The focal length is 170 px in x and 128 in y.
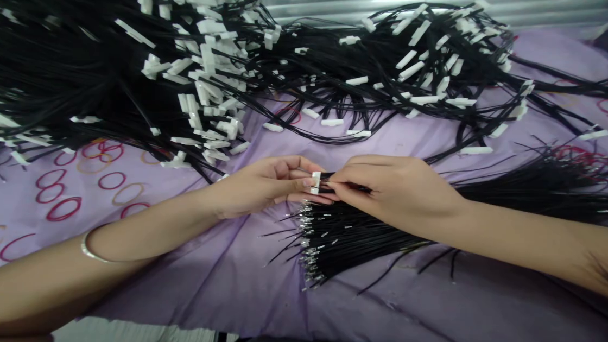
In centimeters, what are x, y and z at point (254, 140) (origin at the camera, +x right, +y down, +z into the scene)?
(-7.0, -5.7, 24.4)

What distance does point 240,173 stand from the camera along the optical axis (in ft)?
0.531

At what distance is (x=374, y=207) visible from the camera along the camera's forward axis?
140 millimetres

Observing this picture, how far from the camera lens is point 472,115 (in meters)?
0.246

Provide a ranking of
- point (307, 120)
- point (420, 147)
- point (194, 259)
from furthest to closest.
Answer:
point (307, 120), point (420, 147), point (194, 259)

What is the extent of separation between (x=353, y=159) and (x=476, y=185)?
0.158m

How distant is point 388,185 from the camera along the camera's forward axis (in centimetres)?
11.6

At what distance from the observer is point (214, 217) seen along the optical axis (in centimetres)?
16.2

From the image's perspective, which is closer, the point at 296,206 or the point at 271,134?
the point at 296,206

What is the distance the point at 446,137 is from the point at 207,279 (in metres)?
0.357

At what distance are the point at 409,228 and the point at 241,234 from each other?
0.162 m

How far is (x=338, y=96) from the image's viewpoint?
287mm

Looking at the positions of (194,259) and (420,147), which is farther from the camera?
(420,147)

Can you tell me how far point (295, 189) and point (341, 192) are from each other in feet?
0.147

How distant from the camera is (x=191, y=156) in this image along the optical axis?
9.46 inches

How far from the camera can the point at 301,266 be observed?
0.529ft

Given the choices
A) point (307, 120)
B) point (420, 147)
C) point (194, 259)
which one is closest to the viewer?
point (194, 259)

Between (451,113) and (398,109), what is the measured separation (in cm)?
7.1

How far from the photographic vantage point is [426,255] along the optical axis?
16.1 centimetres

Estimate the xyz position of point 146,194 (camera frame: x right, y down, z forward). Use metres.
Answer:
(-0.199, 0.040, 0.214)

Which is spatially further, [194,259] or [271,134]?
[271,134]

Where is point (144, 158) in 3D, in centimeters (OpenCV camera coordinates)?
(-23.5, -2.4, 25.1)

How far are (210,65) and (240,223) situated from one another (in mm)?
224
